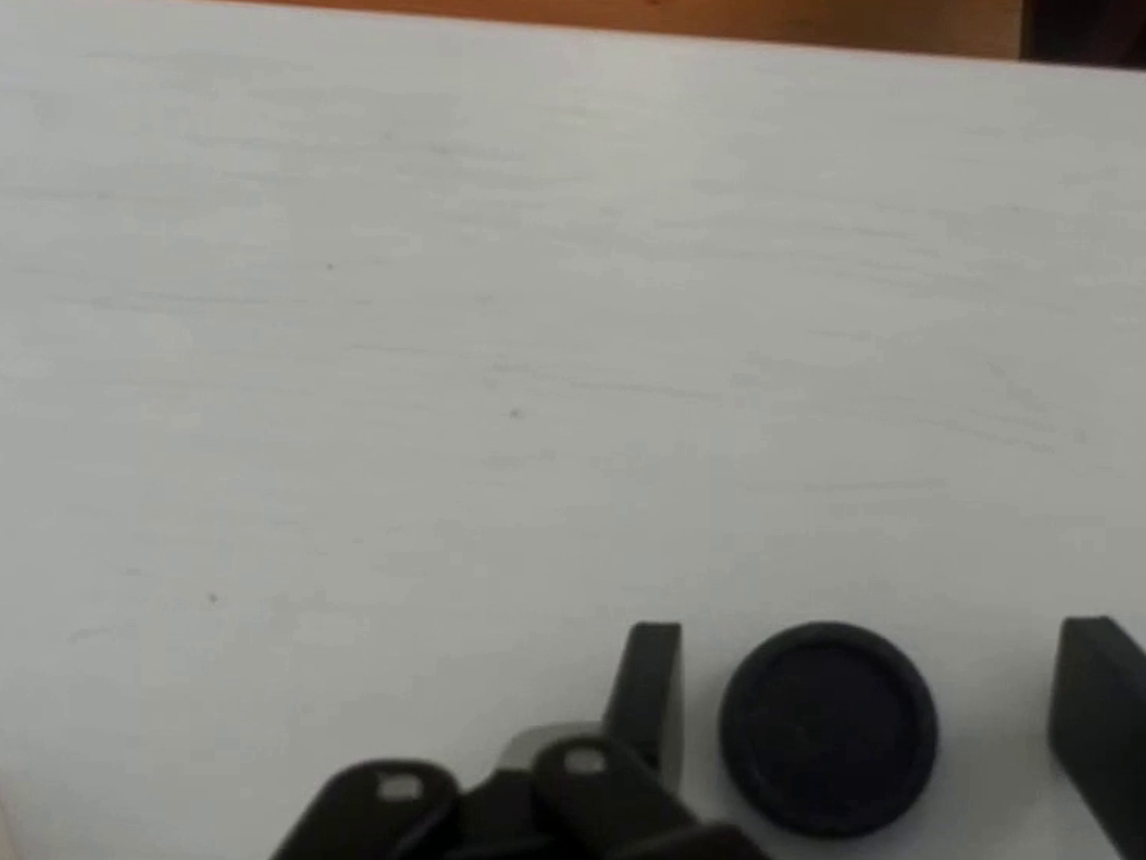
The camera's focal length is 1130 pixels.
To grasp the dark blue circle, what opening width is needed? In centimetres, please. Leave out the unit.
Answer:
3.1
